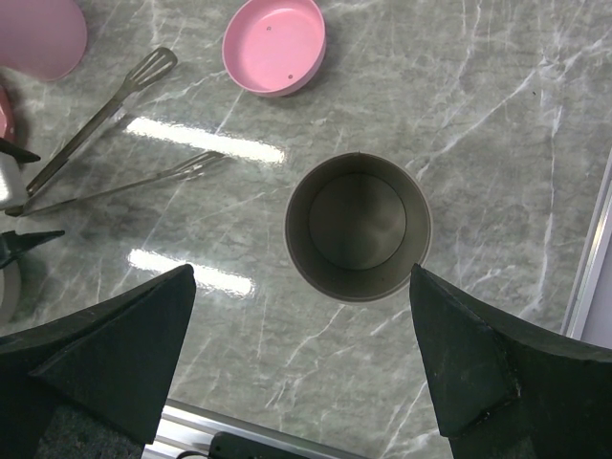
From the end effector fingertips to the pink dotted plate at (x=274, y=37) it is 34.2 centimeters.
Compared with the jaws, the pink cup at (x=43, y=32) is off to the left.
Relative to the gripper, the grey container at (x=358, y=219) is on the right.
The fingertips would draw level with the pink cup at (x=43, y=32) after a forward move of 32.0 centimeters.
